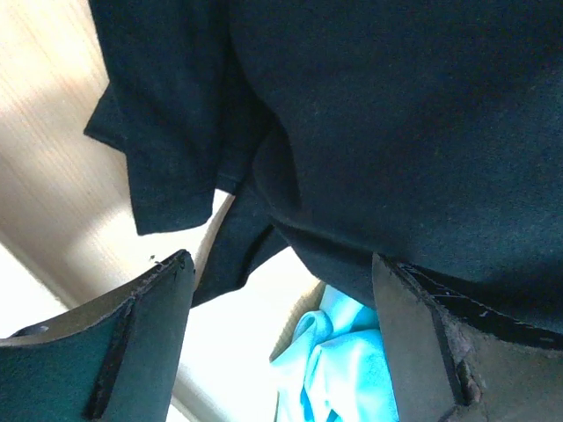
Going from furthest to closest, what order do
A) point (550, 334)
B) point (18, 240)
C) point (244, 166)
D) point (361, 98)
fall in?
point (244, 166) > point (18, 240) > point (361, 98) > point (550, 334)

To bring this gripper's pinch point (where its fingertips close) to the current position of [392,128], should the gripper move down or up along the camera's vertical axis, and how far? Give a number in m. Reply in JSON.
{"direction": "up", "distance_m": 0.042}

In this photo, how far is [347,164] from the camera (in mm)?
116

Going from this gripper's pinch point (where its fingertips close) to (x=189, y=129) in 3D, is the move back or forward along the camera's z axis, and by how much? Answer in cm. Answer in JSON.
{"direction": "forward", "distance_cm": 3.3}

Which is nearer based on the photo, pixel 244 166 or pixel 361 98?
pixel 361 98

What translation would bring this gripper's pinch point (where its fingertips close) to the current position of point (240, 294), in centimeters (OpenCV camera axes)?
(-2.6, 3.2, 8.5)

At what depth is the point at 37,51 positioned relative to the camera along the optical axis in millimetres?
160

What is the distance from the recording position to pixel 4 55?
154mm

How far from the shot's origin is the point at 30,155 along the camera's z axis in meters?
0.163

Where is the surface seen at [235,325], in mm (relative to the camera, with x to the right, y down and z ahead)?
(-28, 71, 234)

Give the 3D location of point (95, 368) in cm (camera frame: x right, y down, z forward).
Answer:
(-3.4, 2.9, 6.9)

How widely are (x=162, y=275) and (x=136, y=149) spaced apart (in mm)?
78

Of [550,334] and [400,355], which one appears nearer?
[550,334]

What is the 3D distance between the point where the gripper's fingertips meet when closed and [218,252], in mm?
74

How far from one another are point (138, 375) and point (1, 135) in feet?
0.416

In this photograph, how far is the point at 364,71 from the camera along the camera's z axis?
0.107 meters

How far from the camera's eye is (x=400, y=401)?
114mm

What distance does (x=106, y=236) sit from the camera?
0.184 meters

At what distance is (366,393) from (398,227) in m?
0.154

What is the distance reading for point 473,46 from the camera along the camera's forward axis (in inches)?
3.39

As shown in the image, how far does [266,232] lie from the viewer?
229 millimetres

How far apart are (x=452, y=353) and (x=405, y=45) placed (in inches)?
2.98

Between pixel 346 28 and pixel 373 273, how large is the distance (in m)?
0.086

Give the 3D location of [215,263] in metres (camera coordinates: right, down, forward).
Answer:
(-0.037, 0.029, 0.212)

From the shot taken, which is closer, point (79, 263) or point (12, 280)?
point (12, 280)

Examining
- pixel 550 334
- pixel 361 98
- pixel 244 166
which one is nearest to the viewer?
pixel 550 334

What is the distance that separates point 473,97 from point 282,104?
2.54 inches
